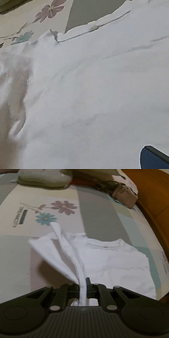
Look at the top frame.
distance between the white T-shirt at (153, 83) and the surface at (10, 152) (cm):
18.7
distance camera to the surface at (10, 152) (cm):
27.2
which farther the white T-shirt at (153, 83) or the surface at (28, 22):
surface at (28, 22)
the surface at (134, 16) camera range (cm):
31.6
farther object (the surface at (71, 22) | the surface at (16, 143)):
surface at (71, 22)
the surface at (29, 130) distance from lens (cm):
28.5
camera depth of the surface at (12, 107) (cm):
31.1
